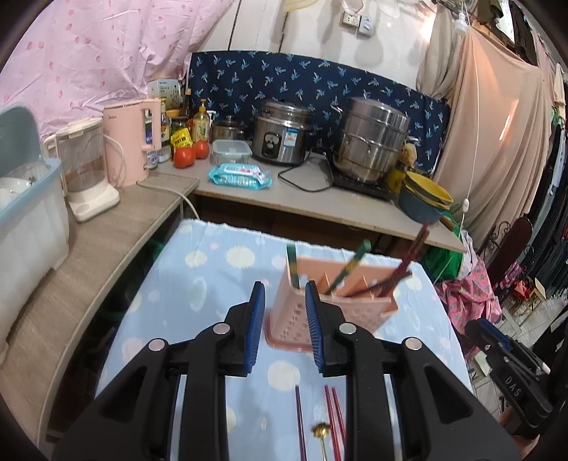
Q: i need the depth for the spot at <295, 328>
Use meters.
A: 0.27 m
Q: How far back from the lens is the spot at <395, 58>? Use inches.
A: 33 in
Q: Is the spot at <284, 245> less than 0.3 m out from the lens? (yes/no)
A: no
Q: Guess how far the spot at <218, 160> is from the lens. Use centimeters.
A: 74 cm
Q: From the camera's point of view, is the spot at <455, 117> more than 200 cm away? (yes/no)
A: no
